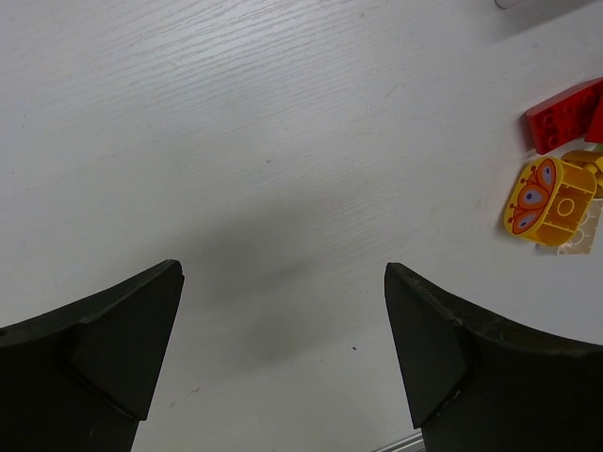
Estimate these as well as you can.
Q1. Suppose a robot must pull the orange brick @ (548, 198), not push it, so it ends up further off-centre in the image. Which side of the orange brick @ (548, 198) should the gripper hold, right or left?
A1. Right

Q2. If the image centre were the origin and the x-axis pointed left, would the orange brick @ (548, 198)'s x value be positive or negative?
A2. Negative

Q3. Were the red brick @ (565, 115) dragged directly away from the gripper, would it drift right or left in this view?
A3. Right

